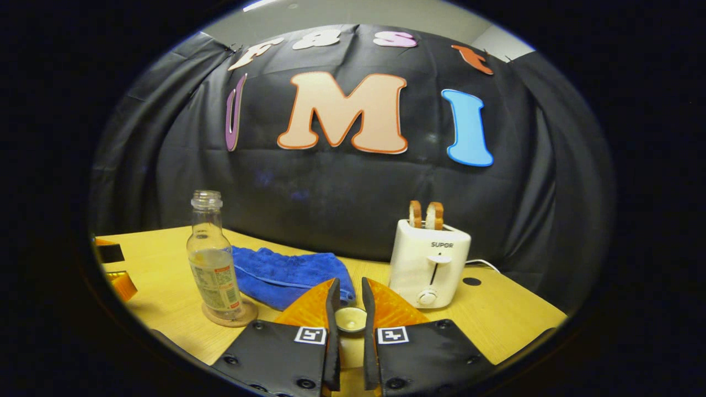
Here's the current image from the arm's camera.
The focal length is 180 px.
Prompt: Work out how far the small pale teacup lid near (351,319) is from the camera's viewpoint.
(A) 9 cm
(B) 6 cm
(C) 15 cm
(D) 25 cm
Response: A

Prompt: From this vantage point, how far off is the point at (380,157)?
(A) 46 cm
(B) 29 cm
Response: A

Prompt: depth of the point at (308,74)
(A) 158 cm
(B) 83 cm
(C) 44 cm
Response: C

